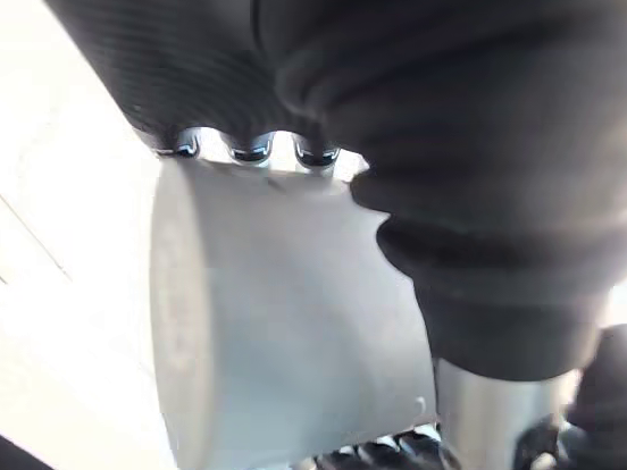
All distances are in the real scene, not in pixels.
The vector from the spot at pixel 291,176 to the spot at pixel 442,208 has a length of 4.6 centimeters.
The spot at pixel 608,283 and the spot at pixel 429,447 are 9.4 centimeters apart.
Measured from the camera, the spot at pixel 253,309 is 6.8 centimeters away.
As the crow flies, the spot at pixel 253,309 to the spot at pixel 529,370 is 5.3 centimeters.
